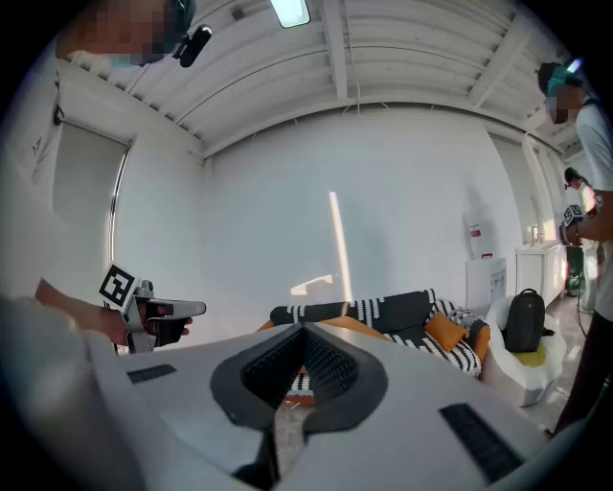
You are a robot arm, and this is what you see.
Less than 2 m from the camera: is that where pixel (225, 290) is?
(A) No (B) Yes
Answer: B
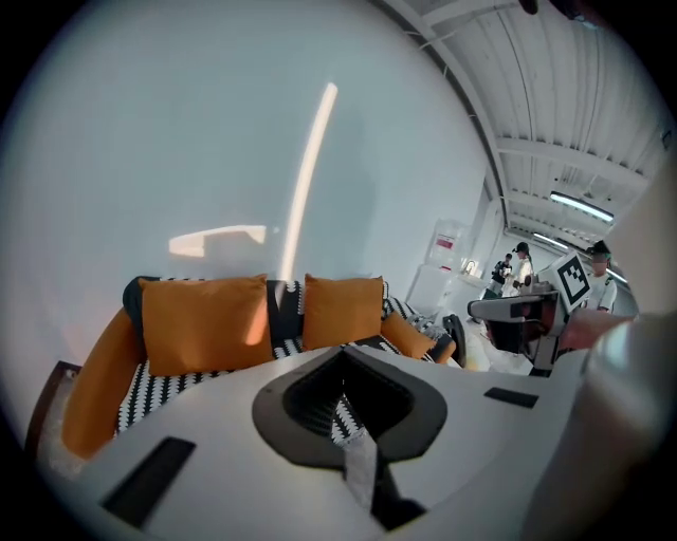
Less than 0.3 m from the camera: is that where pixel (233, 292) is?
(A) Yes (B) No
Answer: B
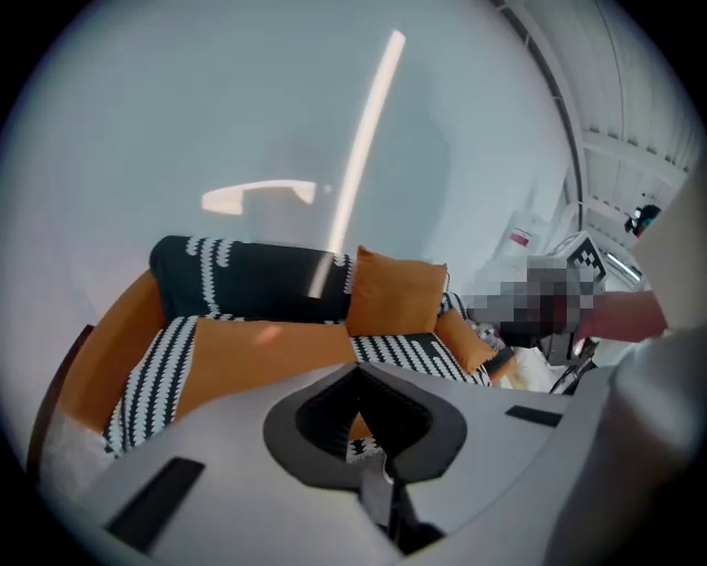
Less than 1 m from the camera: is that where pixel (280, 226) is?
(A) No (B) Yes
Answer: B
